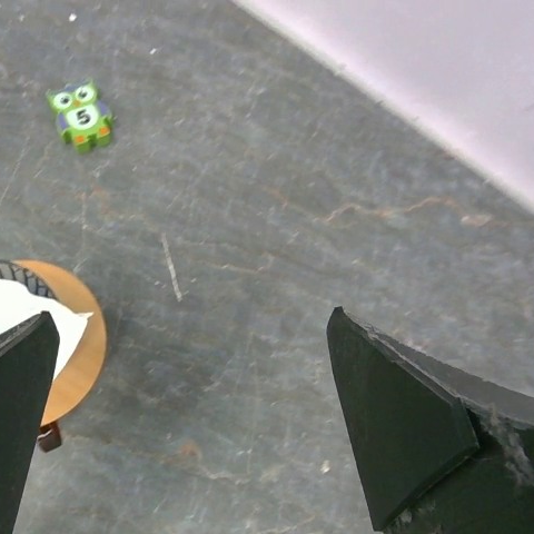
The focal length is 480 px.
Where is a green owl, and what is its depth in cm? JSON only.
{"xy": [82, 114], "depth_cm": 48.1}
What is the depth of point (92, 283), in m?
0.45
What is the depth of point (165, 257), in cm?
46.9
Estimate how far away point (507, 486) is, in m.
0.06
